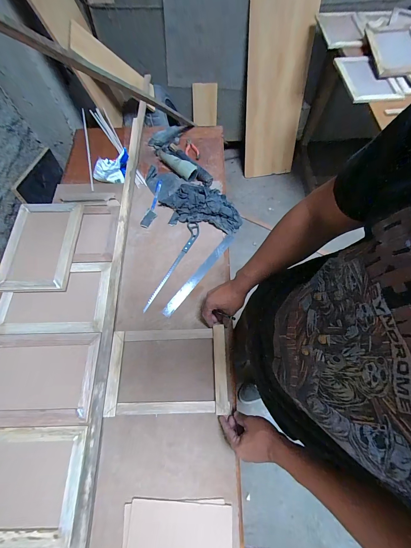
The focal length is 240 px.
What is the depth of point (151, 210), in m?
0.800
